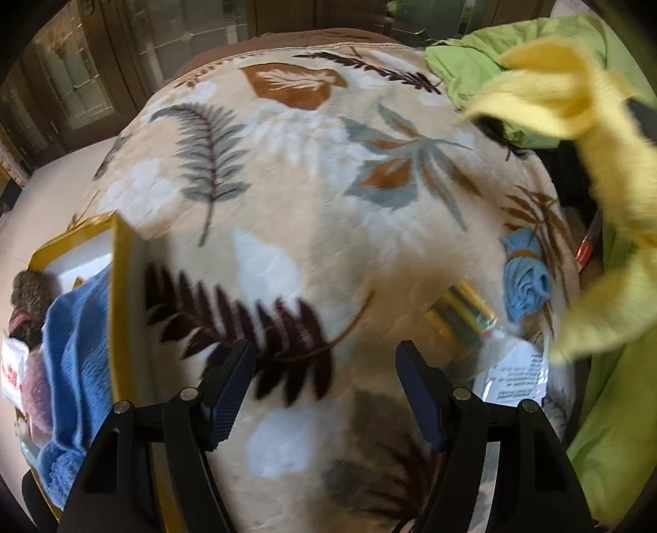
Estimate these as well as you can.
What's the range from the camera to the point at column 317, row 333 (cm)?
Around 14.7 centimetres.
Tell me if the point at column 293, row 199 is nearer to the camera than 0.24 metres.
Yes
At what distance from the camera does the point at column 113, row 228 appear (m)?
Roughly 0.118 metres from the viewpoint.
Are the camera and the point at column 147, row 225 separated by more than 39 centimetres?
No
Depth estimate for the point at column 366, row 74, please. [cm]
I'd say 26.4 centimetres.
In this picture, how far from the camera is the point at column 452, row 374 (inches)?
Somewhere near 5.7 inches.
